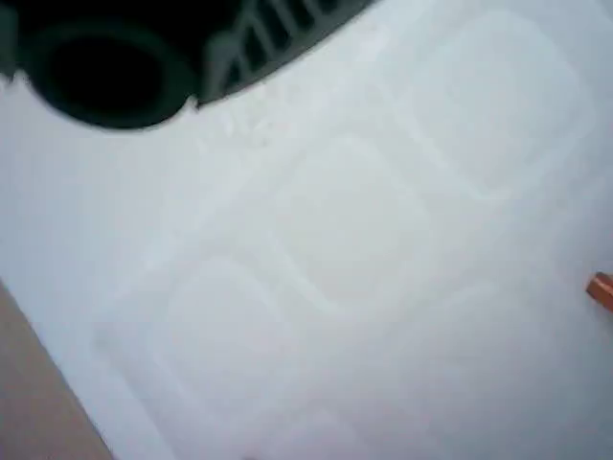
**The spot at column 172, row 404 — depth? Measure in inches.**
It's about 12.1 in away.

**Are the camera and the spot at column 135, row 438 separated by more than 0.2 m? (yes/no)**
Yes

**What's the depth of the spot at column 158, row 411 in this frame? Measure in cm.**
The spot at column 158, row 411 sits about 30.3 cm away.

